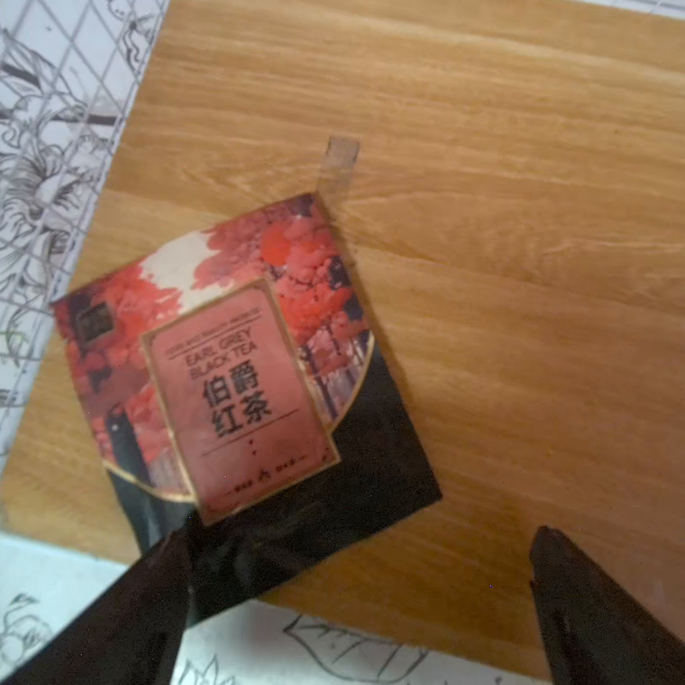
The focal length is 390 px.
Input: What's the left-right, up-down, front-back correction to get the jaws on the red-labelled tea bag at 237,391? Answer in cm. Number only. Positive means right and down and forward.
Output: (-3.3, -3.0, 2.2)
